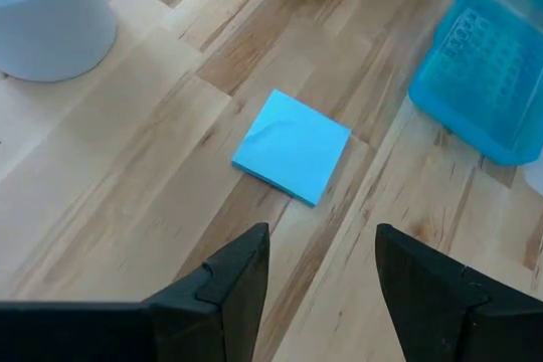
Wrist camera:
Question: How far are the tips of the gripper jaws from the blue notepad?
Answer: From the fingertips, the distance to the blue notepad comes to 0.168 m.

